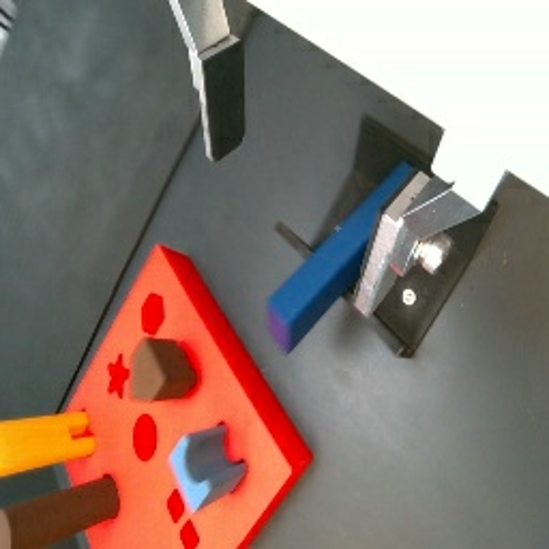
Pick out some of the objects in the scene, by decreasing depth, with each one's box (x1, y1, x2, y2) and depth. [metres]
1. red shape sorter board: [66, 247, 311, 549]; 0.355 m
2. orange block: [0, 412, 97, 476]; 0.325 m
3. brown cylinder: [4, 476, 120, 549]; 0.290 m
4. brown pentagonal block: [131, 339, 197, 401]; 0.282 m
5. black metal bracket: [274, 118, 498, 358]; 0.281 m
6. light blue block: [169, 425, 247, 513]; 0.265 m
7. blue rectangular block: [268, 163, 416, 352]; 0.229 m

